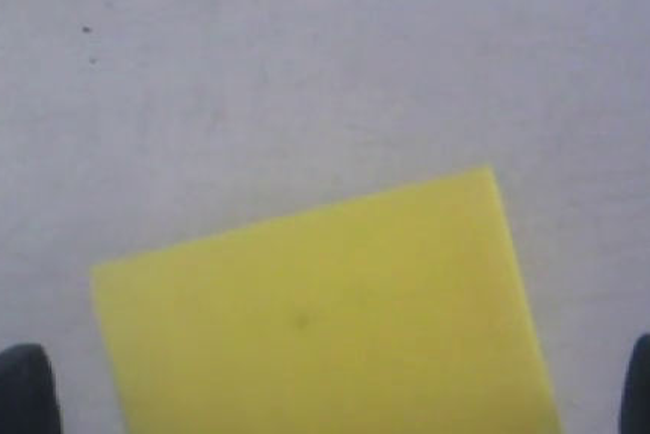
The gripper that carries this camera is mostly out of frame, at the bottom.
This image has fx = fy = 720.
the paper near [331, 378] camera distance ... 10.0 centimetres
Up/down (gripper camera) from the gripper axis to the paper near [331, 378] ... up
